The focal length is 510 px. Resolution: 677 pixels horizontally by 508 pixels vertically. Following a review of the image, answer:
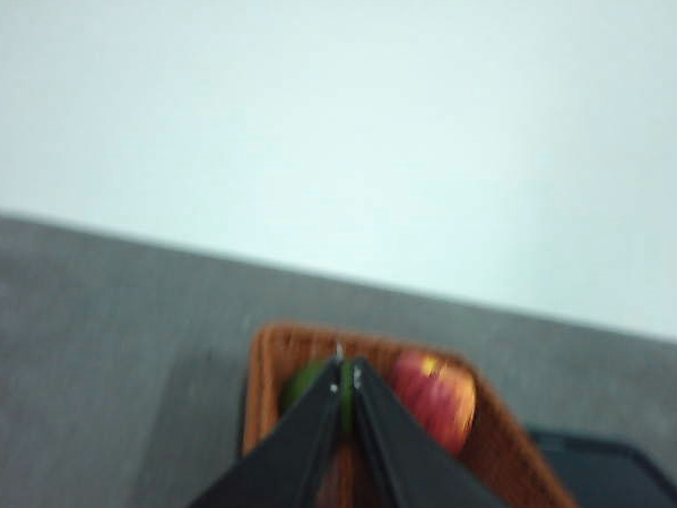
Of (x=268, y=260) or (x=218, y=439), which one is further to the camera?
(x=268, y=260)

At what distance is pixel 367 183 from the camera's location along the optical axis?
74.3 cm

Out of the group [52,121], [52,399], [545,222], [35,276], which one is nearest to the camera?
[52,399]

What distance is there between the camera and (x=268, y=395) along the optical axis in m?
0.330

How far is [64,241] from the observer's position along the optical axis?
2.162 ft

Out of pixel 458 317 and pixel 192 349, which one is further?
pixel 458 317

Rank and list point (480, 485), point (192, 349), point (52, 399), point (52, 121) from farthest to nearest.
point (52, 121) → point (192, 349) → point (52, 399) → point (480, 485)

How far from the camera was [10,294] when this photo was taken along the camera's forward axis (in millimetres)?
504

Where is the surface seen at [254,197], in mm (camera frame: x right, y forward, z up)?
(-119, 731, 80)

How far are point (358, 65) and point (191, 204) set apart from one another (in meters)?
0.298

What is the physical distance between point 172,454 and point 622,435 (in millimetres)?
448

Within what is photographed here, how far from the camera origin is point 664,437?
549 millimetres

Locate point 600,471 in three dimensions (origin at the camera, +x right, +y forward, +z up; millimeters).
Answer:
(233, 455, -193)

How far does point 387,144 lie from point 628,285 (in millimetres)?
487

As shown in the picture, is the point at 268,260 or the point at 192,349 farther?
the point at 268,260

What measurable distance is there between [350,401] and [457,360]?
36.1 cm

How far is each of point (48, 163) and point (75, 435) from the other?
457mm

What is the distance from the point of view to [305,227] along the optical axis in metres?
0.756

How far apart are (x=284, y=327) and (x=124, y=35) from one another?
0.446 meters

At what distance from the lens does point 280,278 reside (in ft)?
2.361

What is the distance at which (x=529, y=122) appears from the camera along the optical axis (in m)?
0.738

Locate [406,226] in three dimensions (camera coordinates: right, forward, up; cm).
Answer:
(10.3, 77.4, 4.1)

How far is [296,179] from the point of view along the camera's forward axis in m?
0.728
